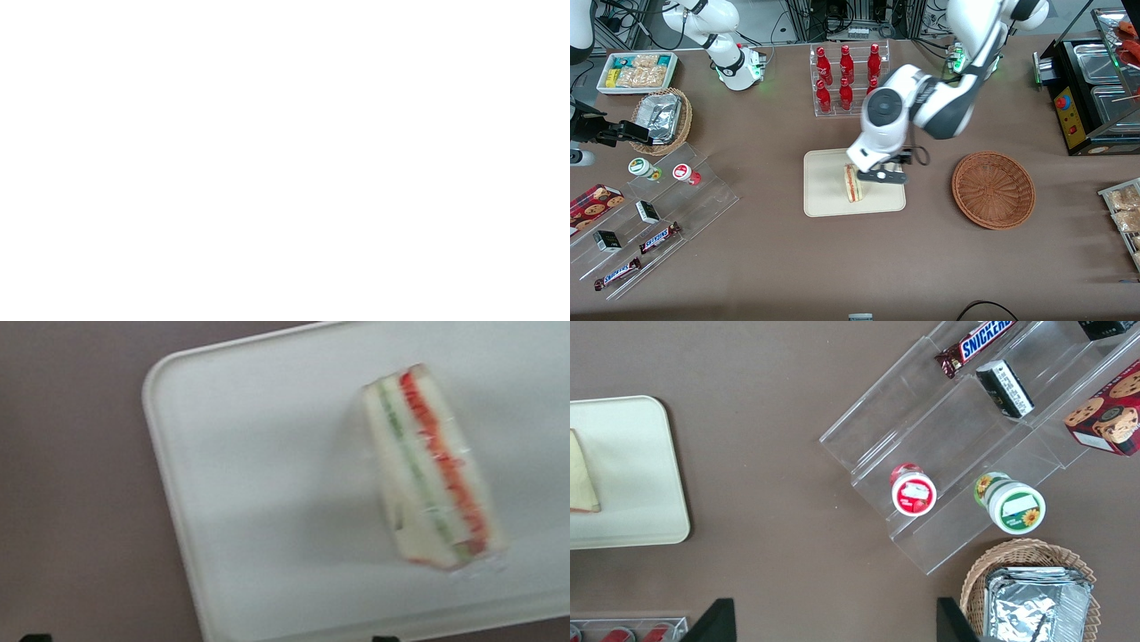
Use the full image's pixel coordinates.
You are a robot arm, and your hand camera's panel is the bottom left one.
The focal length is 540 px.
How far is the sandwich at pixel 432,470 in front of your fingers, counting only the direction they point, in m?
~0.189 meters
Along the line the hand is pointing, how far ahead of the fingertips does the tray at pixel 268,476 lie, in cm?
~25.9 centimeters
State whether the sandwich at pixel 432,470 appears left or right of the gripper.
right
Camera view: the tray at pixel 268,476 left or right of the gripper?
right
